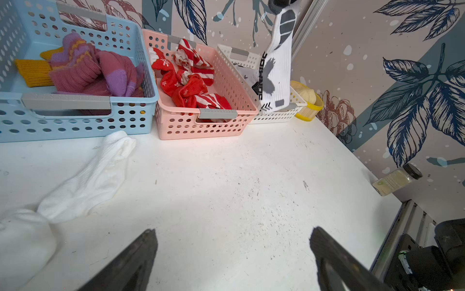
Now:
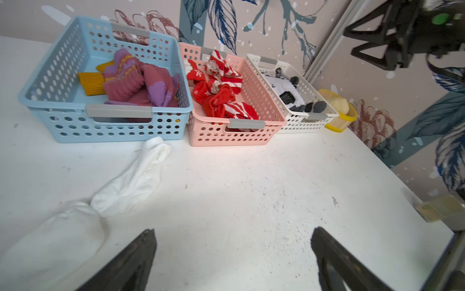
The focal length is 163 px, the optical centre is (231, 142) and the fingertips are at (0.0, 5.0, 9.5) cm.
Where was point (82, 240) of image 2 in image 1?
[27, 252]
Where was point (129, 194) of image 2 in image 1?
[87, 195]
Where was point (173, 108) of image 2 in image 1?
[136, 98]
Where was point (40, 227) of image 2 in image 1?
out of view
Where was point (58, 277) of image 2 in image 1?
out of view
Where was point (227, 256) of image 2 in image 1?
[203, 248]
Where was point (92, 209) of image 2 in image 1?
[39, 216]
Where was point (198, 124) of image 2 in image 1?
[166, 115]
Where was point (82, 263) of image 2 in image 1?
[30, 277]
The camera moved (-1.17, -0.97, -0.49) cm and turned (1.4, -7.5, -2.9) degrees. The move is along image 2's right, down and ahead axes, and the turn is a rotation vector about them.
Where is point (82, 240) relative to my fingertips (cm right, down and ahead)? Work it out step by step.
In image 1: (27, 252)
Lens distortion: small
Corrected for the turn = (27, 252) rotated by (-1.4, 7.5, 2.9) degrees = (67, 233)
Parallax in x = 67 - 82 = -15 px
Pixels from centre = 67 - 231 = -164 px
Depth = (focal length · move right - pixels from centre · move ahead) / parallax = (163 · (-1.17) - (-164) · (-0.49)) / (-15) = (-190.71 - 80.36) / (-15) = -271.07 / (-15) = 18.1 cm
Right of the camera ≈ -16.6 cm
Down from the camera ≈ 10.2 cm
Offset = (right, down, depth) - fingertips = (-16.6, 10.2, 18.1) - (0.0, 5.0, 9.5) = (-16.6, 5.2, 8.6) cm
Between the fingers? no
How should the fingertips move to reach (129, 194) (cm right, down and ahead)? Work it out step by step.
In image 1: (87, 195)
Lens distortion: small
Corrected for the turn = (87, 195) rotated by (-1.4, 7.5, 2.9) degrees = (118, 188)
Parallax in x = 118 - 129 = -11 px
Pixels from centre = 118 - 231 = -113 px
Depth = (focal length · move right - pixels from centre · move ahead) / parallax = (163 · (-1.17) - (-113) · (-0.49)) / (-11) = (-190.71 - 55.37) / (-11) = -246.08 / (-11) = 22.4 cm
Right of the camera ≈ -14.0 cm
Down from the camera ≈ 6.7 cm
Offset = (right, down, depth) - fingertips = (-14.0, 6.7, 22.4) - (0.0, 5.0, 9.5) = (-14.0, 1.7, 12.9) cm
Between the fingers? no
